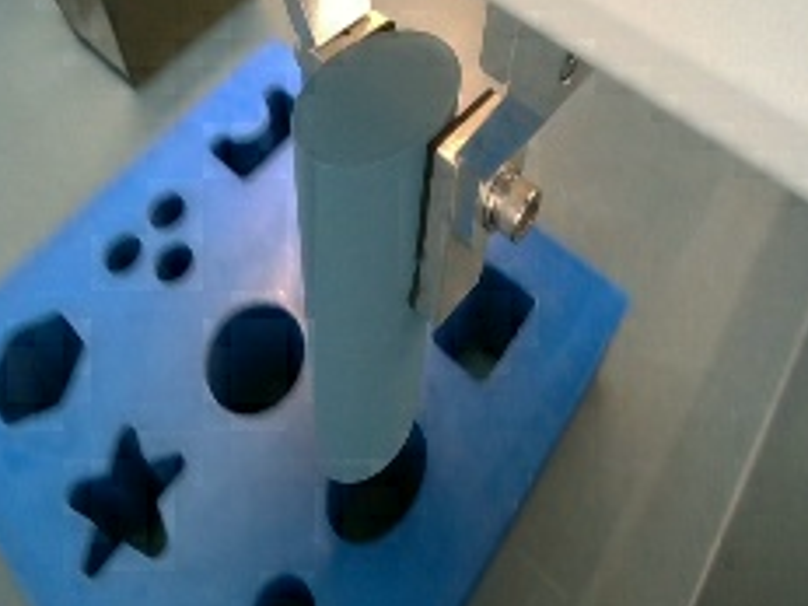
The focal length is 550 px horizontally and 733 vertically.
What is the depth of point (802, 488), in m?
0.221
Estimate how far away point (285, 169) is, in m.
0.282
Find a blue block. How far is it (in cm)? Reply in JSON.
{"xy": [215, 586], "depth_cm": 19.8}
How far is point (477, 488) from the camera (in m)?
0.209
